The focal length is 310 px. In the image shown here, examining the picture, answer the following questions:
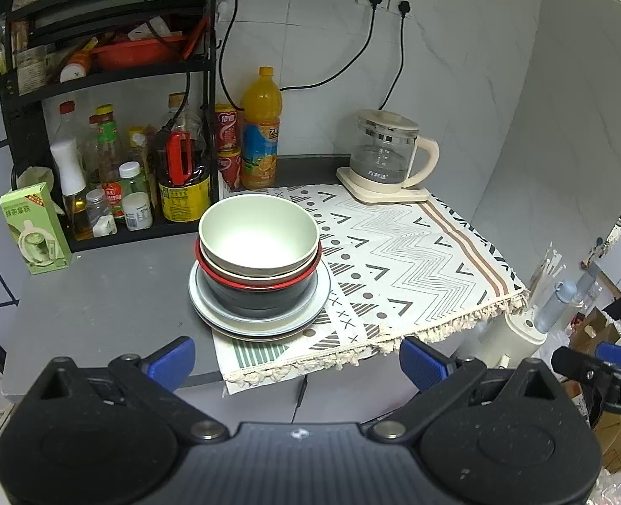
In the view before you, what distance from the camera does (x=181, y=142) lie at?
18.27 inches

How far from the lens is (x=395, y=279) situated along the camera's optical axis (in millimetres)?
531

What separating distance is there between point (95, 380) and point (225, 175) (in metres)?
0.635

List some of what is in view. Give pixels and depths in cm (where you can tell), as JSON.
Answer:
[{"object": "red-rimmed black bowl", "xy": [260, 289], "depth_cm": 33.7}, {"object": "patterned cloth", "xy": [406, 253], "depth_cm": 59.2}, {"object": "glass kettle", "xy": [385, 157]}, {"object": "orange drink bottle", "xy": [260, 128], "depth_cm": 60.2}, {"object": "pale green bowl", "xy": [258, 237], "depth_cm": 43.6}, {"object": "green carton", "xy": [34, 228], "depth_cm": 36.4}]

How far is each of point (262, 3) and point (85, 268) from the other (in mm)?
627

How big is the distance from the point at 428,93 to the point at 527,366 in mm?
917

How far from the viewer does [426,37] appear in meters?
0.658

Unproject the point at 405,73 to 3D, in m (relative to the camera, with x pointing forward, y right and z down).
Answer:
(0.720, 0.261, -0.489)

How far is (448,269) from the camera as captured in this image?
0.578m

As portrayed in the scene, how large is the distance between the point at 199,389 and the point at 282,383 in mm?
142

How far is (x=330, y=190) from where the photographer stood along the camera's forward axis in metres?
0.738

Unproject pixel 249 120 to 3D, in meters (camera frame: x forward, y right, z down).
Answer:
(0.598, -0.124, -0.275)

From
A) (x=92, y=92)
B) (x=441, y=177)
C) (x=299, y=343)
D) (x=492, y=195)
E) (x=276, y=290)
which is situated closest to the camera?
(x=276, y=290)

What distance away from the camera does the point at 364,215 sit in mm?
674

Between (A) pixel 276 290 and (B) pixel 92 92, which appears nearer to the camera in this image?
(A) pixel 276 290

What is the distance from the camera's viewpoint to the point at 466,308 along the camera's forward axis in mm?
507

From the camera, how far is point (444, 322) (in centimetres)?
48.5

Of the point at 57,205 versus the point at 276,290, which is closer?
the point at 276,290
